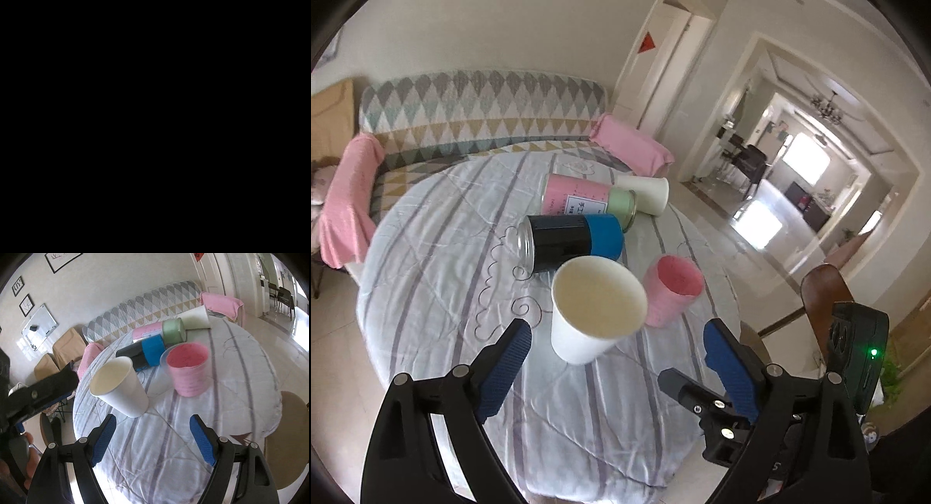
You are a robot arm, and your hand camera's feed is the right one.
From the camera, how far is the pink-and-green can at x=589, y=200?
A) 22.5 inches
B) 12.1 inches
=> B
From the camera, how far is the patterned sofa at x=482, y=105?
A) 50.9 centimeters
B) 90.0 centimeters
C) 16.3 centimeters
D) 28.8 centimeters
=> B
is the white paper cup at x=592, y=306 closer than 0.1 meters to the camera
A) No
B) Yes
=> A
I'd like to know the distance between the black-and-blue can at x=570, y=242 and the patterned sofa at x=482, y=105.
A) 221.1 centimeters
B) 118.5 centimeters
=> B
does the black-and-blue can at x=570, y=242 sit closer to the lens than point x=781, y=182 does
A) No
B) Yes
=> B
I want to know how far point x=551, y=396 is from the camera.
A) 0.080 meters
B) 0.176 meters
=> B
